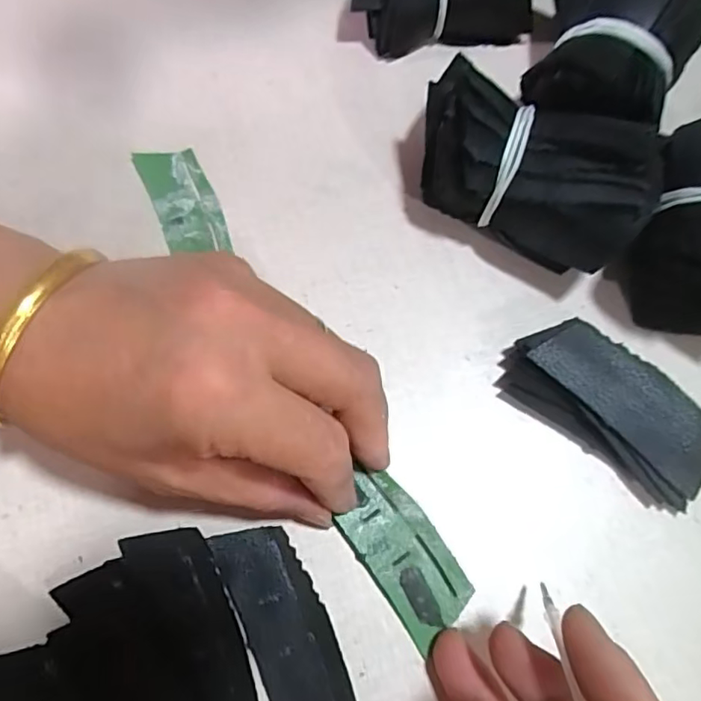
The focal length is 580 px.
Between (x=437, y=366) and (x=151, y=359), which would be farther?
(x=437, y=366)

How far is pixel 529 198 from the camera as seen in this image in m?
0.218

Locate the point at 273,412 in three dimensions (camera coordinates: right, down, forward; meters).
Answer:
(-0.021, 0.017, 0.159)

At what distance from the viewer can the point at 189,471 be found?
6.95 inches

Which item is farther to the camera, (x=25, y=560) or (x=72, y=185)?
(x=72, y=185)

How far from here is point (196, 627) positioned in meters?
0.196

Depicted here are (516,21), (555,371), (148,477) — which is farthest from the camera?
(516,21)

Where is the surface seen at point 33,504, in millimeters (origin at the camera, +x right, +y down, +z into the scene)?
(-117, 57, 212)

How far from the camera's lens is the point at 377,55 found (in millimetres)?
284

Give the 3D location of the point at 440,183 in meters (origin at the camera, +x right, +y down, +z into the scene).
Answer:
(0.036, -0.066, 0.230)

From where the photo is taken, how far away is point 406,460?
22.3cm

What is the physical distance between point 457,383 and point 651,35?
16.2 cm

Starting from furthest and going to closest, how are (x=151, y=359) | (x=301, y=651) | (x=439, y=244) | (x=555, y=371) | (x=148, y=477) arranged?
1. (x=439, y=244)
2. (x=555, y=371)
3. (x=301, y=651)
4. (x=148, y=477)
5. (x=151, y=359)

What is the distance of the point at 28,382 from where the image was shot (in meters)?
0.164

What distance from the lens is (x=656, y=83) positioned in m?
0.225

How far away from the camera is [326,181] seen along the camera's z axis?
0.263 metres

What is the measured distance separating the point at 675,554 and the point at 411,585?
97mm

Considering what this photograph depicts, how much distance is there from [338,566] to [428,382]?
0.078 metres

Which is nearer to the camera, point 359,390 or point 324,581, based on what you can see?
point 359,390

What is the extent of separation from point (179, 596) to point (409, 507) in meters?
0.086

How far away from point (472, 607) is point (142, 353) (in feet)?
0.471

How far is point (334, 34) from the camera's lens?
0.290 m

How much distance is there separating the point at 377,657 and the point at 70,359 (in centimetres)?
14.0
